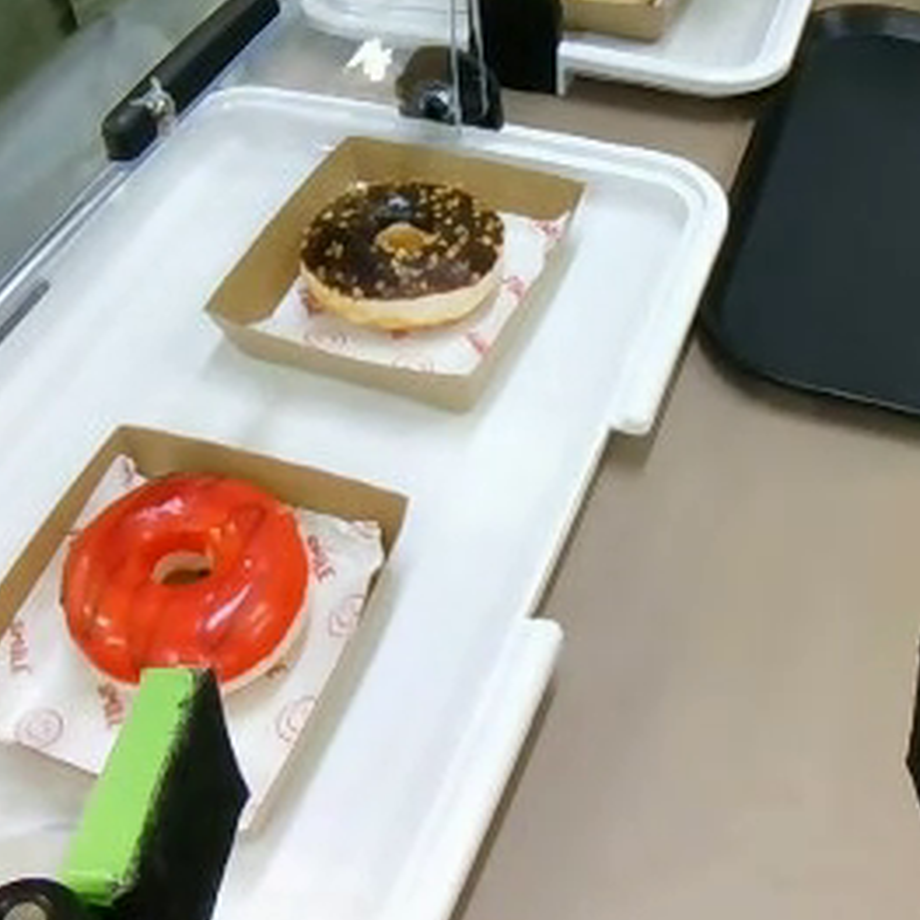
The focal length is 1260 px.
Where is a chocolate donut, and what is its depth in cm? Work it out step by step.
Pixel: (400, 257)
Edge pixels: (302, 255), (501, 255)
Size in pixels = 501 − 302 = 199 px
Real size ≈ 9.3 cm
Distance = focal length × real size / size in pixels = 1260 × 9.3 / 199 = 58.9 cm
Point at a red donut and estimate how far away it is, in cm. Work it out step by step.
Pixel: (190, 575)
Edge pixels: (64, 582), (309, 582)
Size in pixels = 309 − 64 = 245 px
Real size ≈ 9.1 cm
Distance = focal length × real size / size in pixels = 1260 × 9.1 / 245 = 46.8 cm
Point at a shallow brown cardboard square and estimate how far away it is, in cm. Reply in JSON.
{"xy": [519, 190], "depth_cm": 62.1}
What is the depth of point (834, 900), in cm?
37.8
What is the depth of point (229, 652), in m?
0.42
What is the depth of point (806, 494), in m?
0.50
